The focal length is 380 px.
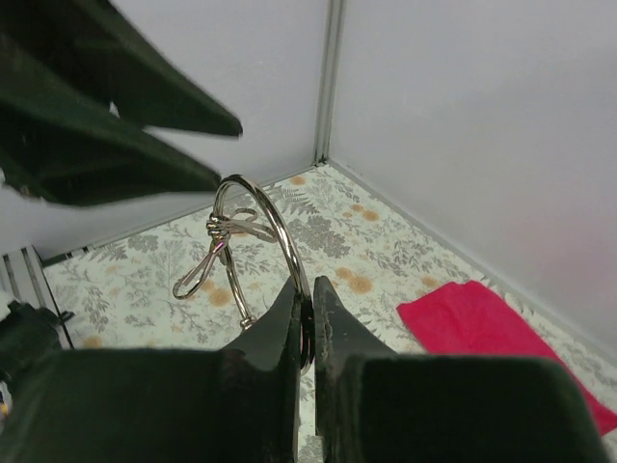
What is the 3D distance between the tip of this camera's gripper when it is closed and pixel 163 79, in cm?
11.9

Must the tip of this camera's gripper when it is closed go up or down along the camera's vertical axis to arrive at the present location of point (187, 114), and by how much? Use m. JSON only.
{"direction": "up", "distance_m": 0.081}

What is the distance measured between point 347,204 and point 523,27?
0.484m

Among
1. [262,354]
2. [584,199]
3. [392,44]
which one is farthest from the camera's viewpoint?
[392,44]

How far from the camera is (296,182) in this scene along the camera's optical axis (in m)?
0.967

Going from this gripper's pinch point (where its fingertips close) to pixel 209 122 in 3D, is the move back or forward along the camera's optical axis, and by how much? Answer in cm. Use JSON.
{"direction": "forward", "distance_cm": 4.5}

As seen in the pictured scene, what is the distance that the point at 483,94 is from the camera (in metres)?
0.672

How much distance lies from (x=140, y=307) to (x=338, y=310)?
2.073 ft

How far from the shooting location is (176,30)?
0.678 meters

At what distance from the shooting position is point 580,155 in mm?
589

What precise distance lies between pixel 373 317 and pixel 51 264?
608mm

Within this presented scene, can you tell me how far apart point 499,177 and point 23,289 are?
885 mm

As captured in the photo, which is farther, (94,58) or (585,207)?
(585,207)

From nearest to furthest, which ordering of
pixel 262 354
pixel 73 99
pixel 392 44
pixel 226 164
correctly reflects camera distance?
pixel 262 354
pixel 73 99
pixel 392 44
pixel 226 164

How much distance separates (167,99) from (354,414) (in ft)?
0.624

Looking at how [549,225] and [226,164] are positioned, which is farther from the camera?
[226,164]

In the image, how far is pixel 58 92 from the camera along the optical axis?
0.478 feet

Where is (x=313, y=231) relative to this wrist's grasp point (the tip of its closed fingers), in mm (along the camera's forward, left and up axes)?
(684, -5, 27)

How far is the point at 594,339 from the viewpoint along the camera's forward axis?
67.6 centimetres

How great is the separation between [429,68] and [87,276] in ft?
2.496

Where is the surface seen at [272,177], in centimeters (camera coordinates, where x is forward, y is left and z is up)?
(103.2, 10.8, 15.8)

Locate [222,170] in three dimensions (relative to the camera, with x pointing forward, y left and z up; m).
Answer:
(0.921, 0.219, 0.160)

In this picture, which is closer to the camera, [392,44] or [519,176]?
[519,176]

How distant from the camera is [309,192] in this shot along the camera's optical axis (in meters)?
0.943

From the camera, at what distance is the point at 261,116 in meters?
0.903

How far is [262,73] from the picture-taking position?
33.06 inches

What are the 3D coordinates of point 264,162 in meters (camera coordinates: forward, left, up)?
(0.995, 0.124, 0.193)
